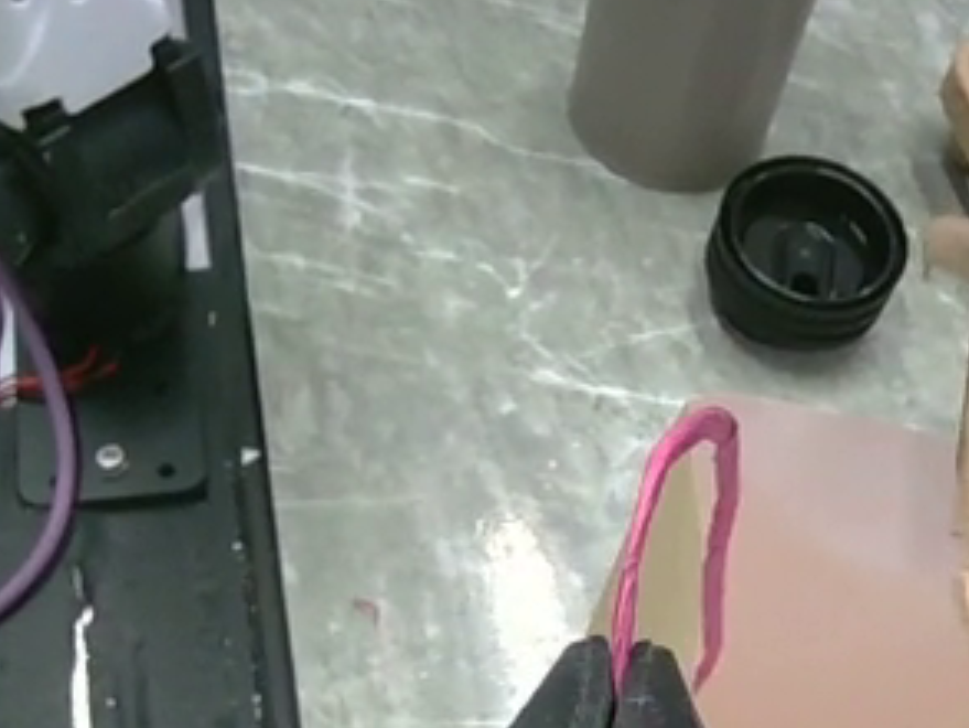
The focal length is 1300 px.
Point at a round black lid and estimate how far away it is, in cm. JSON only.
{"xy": [805, 256], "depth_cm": 61.5}
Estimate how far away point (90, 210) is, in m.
0.443
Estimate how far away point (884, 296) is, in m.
0.594
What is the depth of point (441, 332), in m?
0.587
